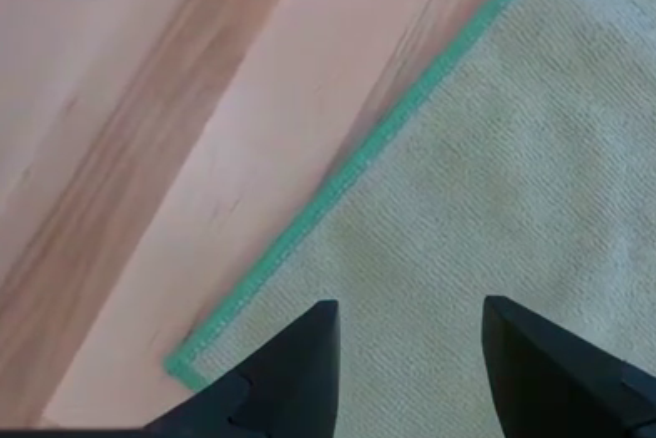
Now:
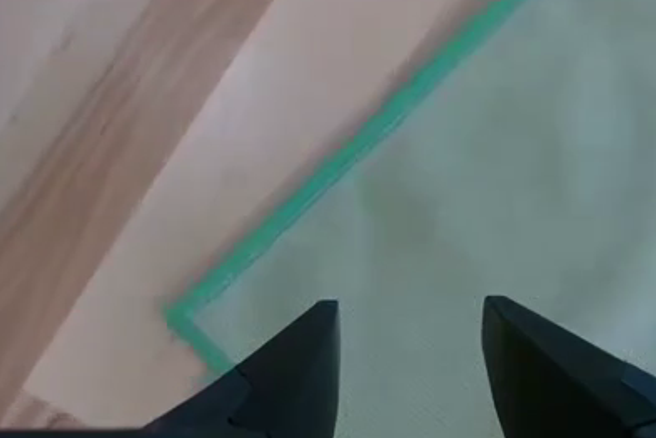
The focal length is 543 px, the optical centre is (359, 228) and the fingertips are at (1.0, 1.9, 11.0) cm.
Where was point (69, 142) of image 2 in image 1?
[74, 194]
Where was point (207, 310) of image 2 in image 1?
[203, 356]
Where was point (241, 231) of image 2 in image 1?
[229, 277]
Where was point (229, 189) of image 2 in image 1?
[216, 235]
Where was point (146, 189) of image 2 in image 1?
[141, 235]
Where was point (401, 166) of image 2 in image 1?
[371, 205]
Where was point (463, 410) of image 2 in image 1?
[444, 425]
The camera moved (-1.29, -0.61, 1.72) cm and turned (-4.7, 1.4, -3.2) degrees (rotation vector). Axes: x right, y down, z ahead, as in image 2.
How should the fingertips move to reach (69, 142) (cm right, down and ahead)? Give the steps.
In image 1: (74, 194)
Lens distortion: small
With the camera's turn undone = (74, 194) rotated by (4.7, -1.4, 3.2) degrees = (58, 132)
Shift in x = 58 - 69 = -11 px
Pixels from centre = 58 - 359 = -301 px
Depth = (focal length · move right - pixels from centre · move ahead) / shift = (543 · (-1.29) - (-301) · 1.72) / (-11) = (-700.47 - (-517.72)) / (-11) = -182.75 / (-11) = 16.6 cm
Right of the camera = (x - centre x) · depth / focal length = (69 - 359) · 16.6 / 543 = -8.9 cm
Down from the camera = (y - centre y) · depth / focal length = (142 - 228) · 16.6 / 543 = -2.6 cm
Offset = (right, down, depth) - fingertips = (-8.9, -2.6, 16.6) - (1.0, 1.9, 11.0) = (-9.9, -4.5, 5.6) cm
If I closed now, would that point be between the fingertips? no
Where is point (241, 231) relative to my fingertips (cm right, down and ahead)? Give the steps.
In image 1: (229, 277)
Lens distortion: small
With the camera's turn undone = (229, 277) rotated by (4.7, -1.4, 3.2) degrees = (214, 225)
Shift in x = 214 - 241 = -27 px
Pixels from centre = 214 - 359 = -145 px
Depth = (focal length · move right - pixels from centre · move ahead) / shift = (543 · (-1.29) - (-145) · 1.72) / (-27) = (-700.47 - (-249.4)) / (-27) = -451.07 / (-27) = 16.7 cm
Right of the camera = (x - centre x) · depth / focal length = (241 - 359) · 16.7 / 543 = -3.6 cm
Down from the camera = (y - centre y) · depth / focal length = (231 - 228) · 16.7 / 543 = 0.1 cm
Offset = (right, down, depth) - fingertips = (-3.6, 0.1, 16.7) - (1.0, 1.9, 11.0) = (-4.6, -1.8, 5.7) cm
If I closed now, would that point be between the fingertips? no
